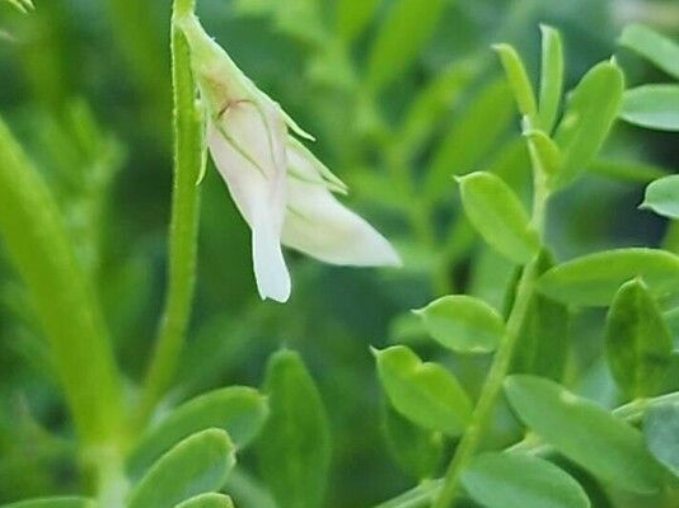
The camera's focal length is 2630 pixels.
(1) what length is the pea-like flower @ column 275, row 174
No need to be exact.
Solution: roughly 11mm
